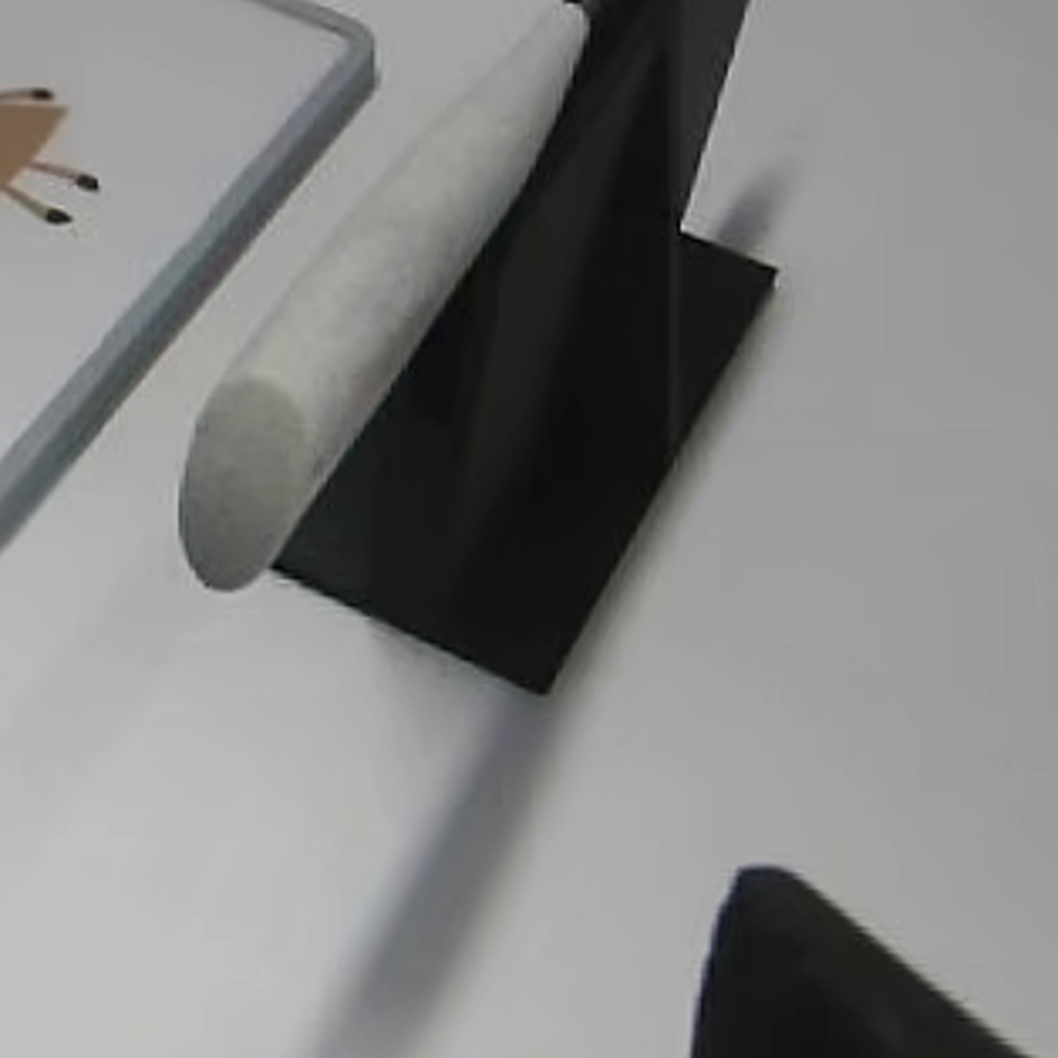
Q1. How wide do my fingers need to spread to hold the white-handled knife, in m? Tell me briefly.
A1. The span of the white-handled knife from edge to edge is 0.021 m.

